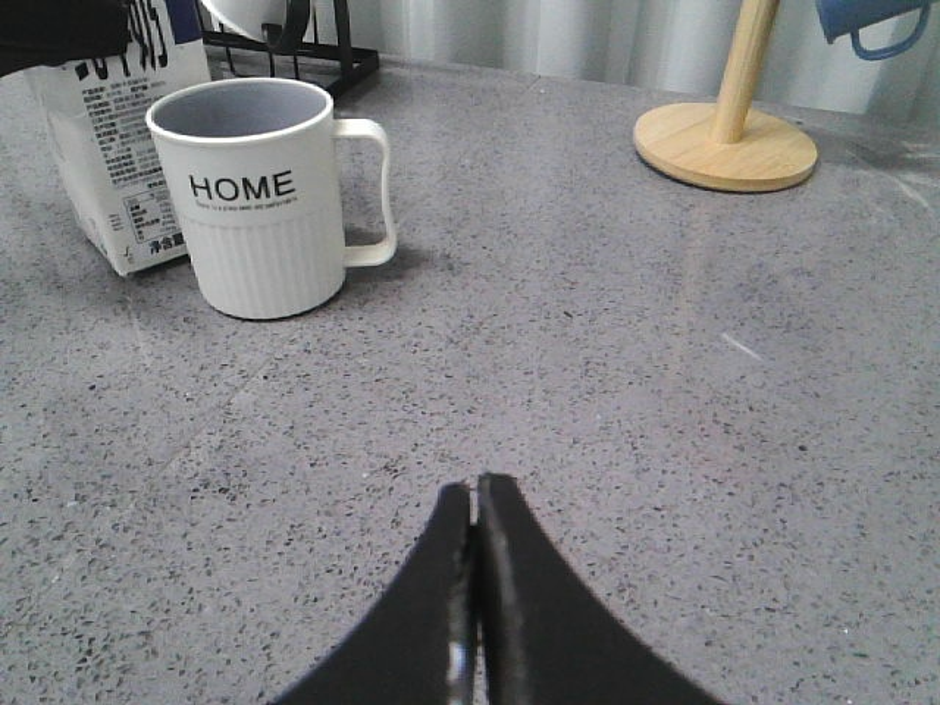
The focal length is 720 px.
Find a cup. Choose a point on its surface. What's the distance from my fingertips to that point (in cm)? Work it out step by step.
Where the fingertips would meet: at (480, 532), depth ≈ 11.7 cm
Cup: at (246, 150), depth ≈ 29.7 cm
Forward = object depth - fingertip depth = 29.7 - 11.7 = 18.0 cm
Right of the fingertips ≈ -9.5 cm
Down from the fingertips ≈ -10.9 cm
Total distance = √(forward² + right² + down²) = √(18.0² + (-9.5)² + (-10.9)²) = 23.1 cm
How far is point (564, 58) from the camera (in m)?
0.672
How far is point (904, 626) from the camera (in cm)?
22.9
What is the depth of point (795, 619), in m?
0.231
